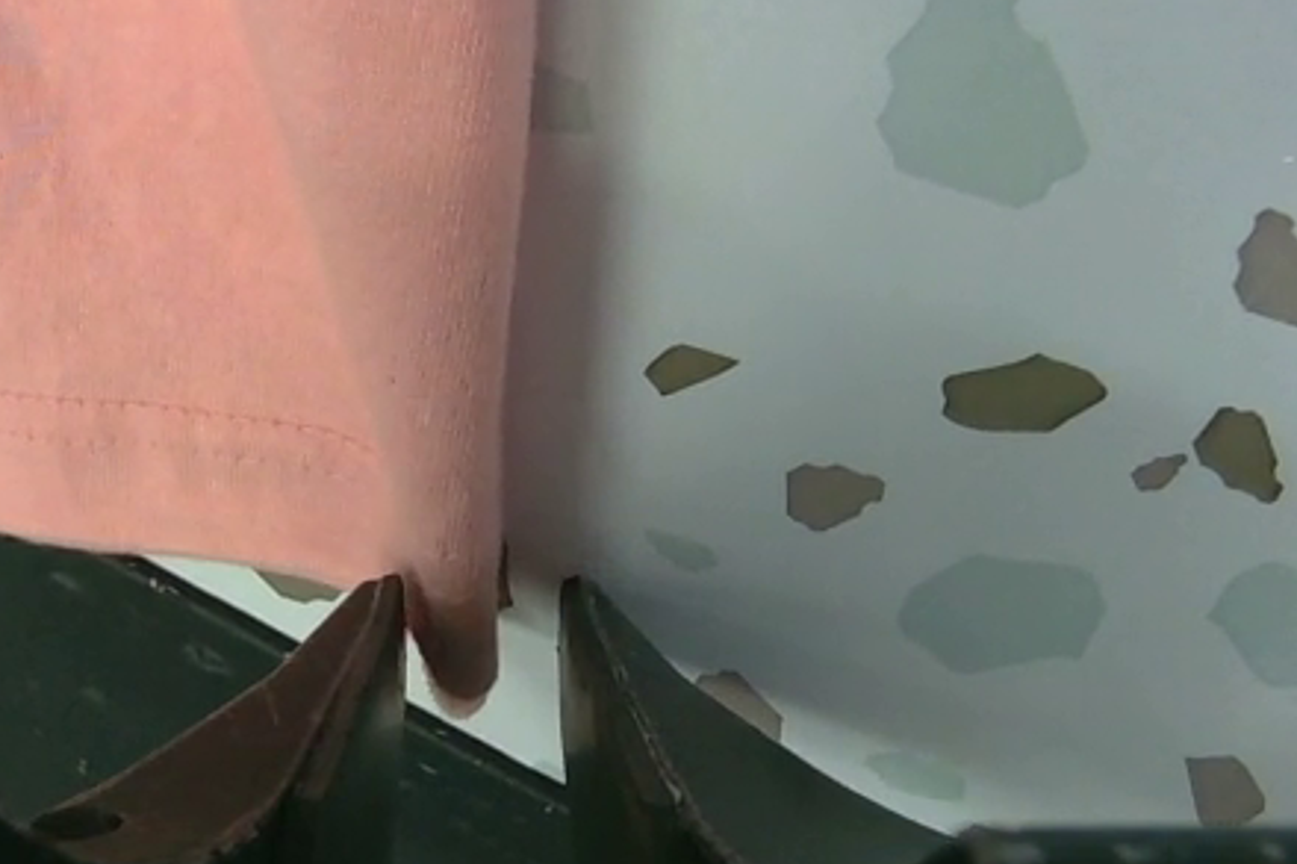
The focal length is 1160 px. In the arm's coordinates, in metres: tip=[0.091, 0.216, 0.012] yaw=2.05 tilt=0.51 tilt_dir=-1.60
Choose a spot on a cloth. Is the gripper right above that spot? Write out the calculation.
Cloth: at (36, 101)
Where the gripper would land: (478, 600)
Offset right in the image ≈ -0.051 m
Offset up in the image ≈ 0.060 m
Image right, in the arm's axes = (cos(yaw), sin(yaw)) = (cos(2.05), sin(2.05)) = (-0.461, 0.887)
Image up, in the arm's axes = (-sin(yaw), cos(yaw)) = (-0.887, -0.461)
Move = offset right × image right + offset up × image up = -0.051 × (-0.461, 0.887) + 0.060 × (-0.887, -0.461) = (-0.030, -0.073) m
Target = tip + move = (0.091, 0.216) + (-0.030, -0.073) = (0.061, 0.143) m
Distance to move = √((-0.030)² + (-0.073)²) = 0.079 m
Lined up (within 0.02 m)? 0.079 ≥ 0.02, so no
